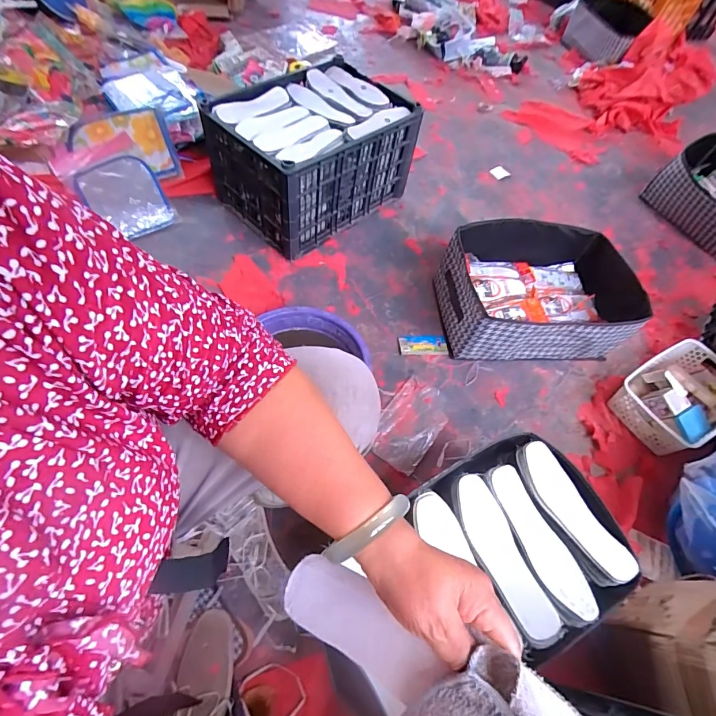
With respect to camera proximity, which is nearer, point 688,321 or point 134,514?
point 134,514

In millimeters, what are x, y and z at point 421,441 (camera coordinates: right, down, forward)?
(138, 182, 883)

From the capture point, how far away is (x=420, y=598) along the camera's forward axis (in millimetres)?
263

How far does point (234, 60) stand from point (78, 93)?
0.626 m

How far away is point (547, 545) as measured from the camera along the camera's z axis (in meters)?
0.635

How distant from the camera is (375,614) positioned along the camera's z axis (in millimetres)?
319

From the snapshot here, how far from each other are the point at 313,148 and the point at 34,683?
107.3cm

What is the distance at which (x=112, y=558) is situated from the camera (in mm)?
234

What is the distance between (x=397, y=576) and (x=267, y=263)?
1.012 m

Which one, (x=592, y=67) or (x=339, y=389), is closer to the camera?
(x=339, y=389)

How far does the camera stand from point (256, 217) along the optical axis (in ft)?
3.844

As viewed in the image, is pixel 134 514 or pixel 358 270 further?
pixel 358 270

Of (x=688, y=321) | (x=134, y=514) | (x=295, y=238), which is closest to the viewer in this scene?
(x=134, y=514)

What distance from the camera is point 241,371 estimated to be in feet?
1.077

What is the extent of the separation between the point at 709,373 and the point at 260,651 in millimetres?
1200

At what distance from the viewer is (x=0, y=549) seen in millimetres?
176

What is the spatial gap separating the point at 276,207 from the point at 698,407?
3.669 feet

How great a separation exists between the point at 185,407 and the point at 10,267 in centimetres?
17.2

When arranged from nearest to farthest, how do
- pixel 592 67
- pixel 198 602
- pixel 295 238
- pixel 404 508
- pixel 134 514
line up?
pixel 134 514 → pixel 404 508 → pixel 198 602 → pixel 295 238 → pixel 592 67

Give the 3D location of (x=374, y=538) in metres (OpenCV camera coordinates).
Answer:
(0.012, 0.129, 0.289)

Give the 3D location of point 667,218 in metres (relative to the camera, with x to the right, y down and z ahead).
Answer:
(1.097, -0.496, 1.432)

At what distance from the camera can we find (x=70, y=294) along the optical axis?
19.7 cm

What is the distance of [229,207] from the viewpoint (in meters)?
1.247
